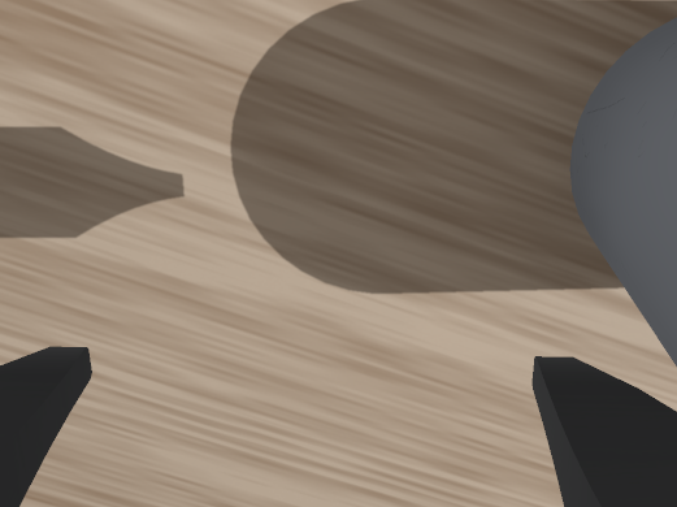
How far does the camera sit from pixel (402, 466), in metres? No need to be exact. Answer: roughly 0.21 m
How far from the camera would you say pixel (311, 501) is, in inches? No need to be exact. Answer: roughly 8 in
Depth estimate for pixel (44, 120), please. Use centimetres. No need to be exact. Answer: roughly 17 cm
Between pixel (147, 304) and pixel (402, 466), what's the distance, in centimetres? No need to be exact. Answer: roughly 8 cm
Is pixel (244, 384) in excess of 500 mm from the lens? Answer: no
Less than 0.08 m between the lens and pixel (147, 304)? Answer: no
